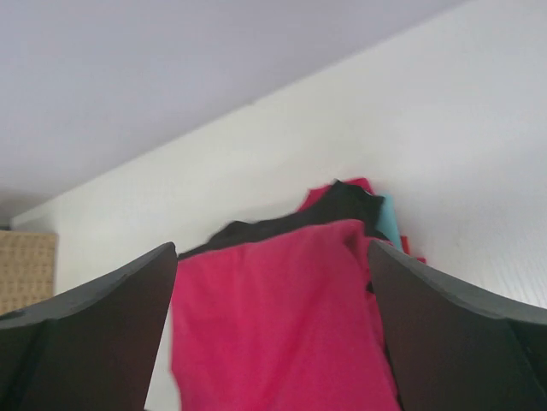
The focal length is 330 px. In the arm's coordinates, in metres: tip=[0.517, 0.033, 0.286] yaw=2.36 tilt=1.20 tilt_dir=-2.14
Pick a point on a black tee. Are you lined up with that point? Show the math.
Black tee: pixel (342, 201)
Spot straight below the gripper: (350, 269)
Gap right in the image: about -0.013 m
Gap up in the image: about 0.063 m
Image right, in the arm's axes = (cos(yaw), sin(yaw)) = (cos(2.36), sin(2.36)) = (-0.710, 0.704)
Image up, in the arm's axes = (-sin(yaw), cos(yaw)) = (-0.704, -0.710)
Move = gap right * image right + gap up * image up = -0.013 * (-0.710, 0.704) + 0.063 * (-0.704, -0.710) = (-0.035, -0.054) m
New position = tip + move = (0.517, 0.033) + (-0.035, -0.054) = (0.482, -0.021) m
Length of the move = sqrt((-0.035)^2 + (-0.054)^2) = 0.064 m
Lined up (within 0.02 m)? 0.064 >= 0.02, so no
